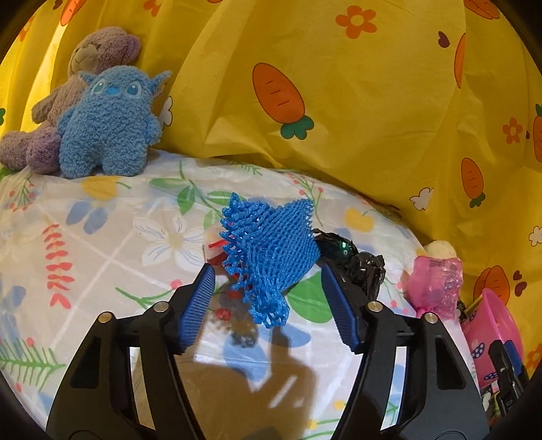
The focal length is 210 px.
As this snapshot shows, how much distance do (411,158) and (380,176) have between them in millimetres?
77

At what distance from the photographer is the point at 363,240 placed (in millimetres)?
331

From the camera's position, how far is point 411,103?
0.798 ft

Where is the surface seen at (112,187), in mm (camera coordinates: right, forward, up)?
(-218, 227, 40)

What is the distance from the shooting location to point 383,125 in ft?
0.95

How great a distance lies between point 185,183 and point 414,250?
445 millimetres

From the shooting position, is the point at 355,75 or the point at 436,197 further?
the point at 436,197

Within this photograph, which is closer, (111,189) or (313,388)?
(313,388)

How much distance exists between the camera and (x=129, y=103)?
0.748ft

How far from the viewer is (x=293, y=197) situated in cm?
35.8

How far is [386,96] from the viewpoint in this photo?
261 mm

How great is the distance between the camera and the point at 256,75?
0.31 meters

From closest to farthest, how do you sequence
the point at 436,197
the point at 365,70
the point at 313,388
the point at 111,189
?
the point at 313,388 → the point at 111,189 → the point at 365,70 → the point at 436,197

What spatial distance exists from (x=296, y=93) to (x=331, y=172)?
6.75 inches

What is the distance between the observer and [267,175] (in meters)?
0.37

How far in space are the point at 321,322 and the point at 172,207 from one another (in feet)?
0.74

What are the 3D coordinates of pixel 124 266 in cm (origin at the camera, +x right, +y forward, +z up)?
(-14.4, 16.5, -5.1)

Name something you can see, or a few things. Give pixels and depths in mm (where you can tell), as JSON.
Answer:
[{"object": "blue net", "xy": [271, 250]}, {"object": "floral sheet", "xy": [102, 244], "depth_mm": 171}]
